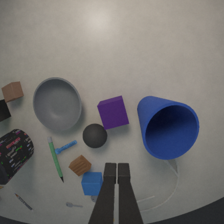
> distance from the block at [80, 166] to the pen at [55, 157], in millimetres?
roughly 58 mm
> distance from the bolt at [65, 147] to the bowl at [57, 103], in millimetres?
roughly 86 mm
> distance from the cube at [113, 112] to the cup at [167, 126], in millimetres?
roughly 85 mm
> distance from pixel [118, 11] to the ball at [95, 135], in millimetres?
roughly 218 mm
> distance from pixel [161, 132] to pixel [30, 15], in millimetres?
roughly 329 mm
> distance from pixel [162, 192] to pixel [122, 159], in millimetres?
roughly 149 mm
